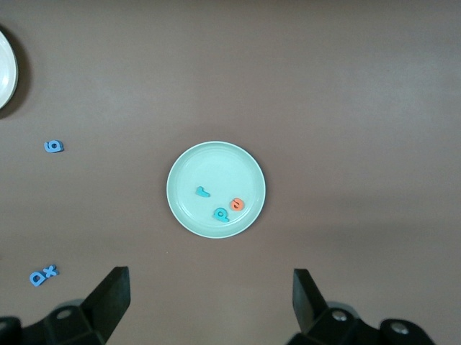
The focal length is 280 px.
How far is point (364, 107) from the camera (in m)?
0.557
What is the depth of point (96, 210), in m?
0.598
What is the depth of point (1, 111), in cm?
57.5
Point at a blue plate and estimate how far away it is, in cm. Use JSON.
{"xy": [215, 185], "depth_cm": 57.9}
